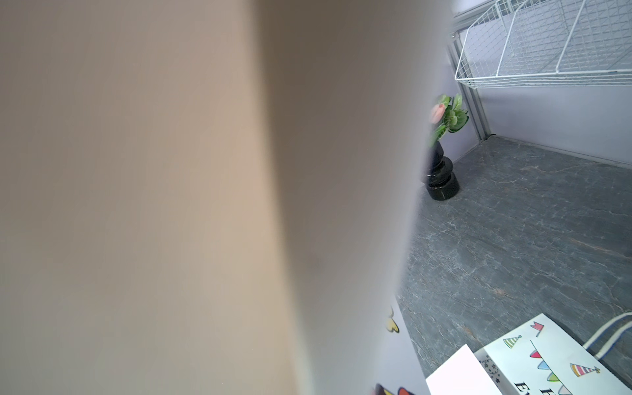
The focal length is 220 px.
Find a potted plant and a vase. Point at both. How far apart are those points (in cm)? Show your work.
Potted plant: at (448, 117), depth ≈ 55.9 cm
Vase: at (442, 184), depth ≈ 68.1 cm
Difference in the image plane ≈ 16.3 cm
Depth difference = 68.1 - 55.9 = 12.2 cm
Total distance = √(difference in the image plane² + depth difference²) = √(16.3² + 12.2²) = 20.4 cm
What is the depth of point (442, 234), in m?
0.621
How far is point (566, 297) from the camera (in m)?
0.386
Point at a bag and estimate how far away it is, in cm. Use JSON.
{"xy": [534, 361], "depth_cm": 35.5}
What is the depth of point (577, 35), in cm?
41.3
